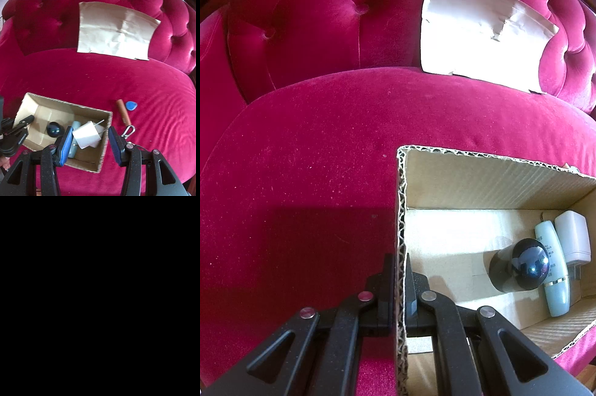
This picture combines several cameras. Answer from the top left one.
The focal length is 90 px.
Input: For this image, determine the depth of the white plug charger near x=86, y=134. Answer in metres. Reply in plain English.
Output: Along the camera's viewing axis, the white plug charger near x=86, y=134 is 0.106 metres out.
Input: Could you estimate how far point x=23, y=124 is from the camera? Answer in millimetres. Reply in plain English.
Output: In camera coordinates, point x=23, y=124 has a depth of 156 millimetres.
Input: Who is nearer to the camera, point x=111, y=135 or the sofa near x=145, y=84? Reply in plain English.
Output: Out of point x=111, y=135 and the sofa near x=145, y=84, closest to the camera is point x=111, y=135.
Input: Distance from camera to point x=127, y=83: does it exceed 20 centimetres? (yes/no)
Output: Yes
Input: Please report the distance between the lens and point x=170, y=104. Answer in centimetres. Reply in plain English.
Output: In camera coordinates, point x=170, y=104 has a depth of 25.9 centimetres.
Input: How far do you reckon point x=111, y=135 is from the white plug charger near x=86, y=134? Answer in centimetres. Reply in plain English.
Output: A string stretched from point x=111, y=135 to the white plug charger near x=86, y=134 would measure 3.1 centimetres.
